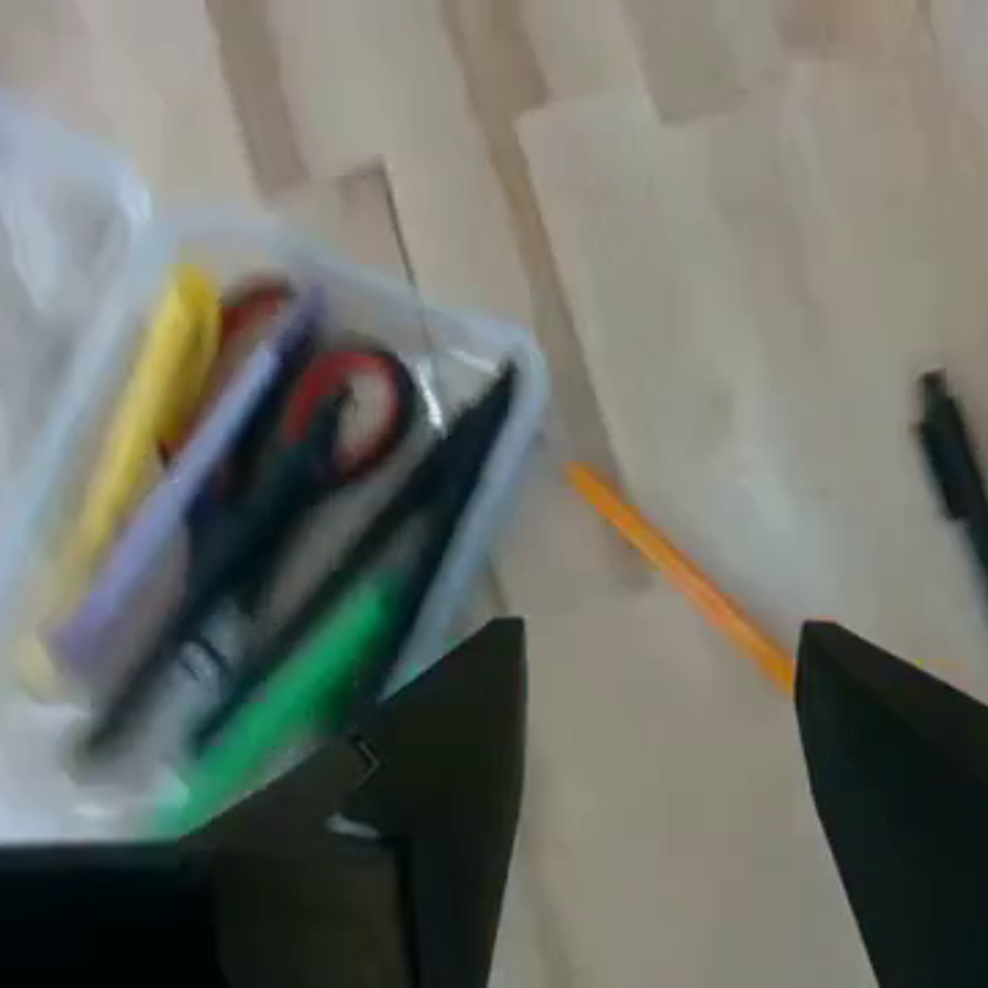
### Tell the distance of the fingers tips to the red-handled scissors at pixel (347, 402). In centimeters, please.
Distance is 18.7 centimetres.

